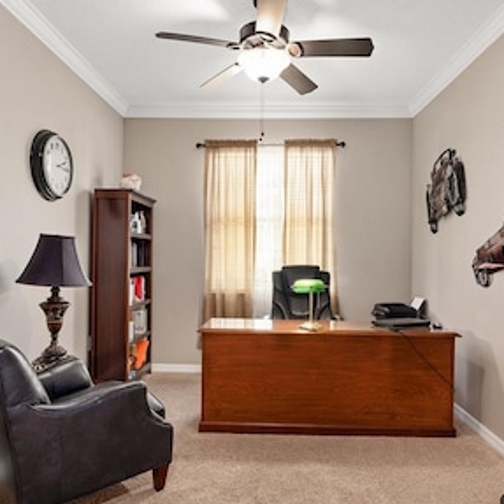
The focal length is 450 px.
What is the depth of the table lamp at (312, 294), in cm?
302.0
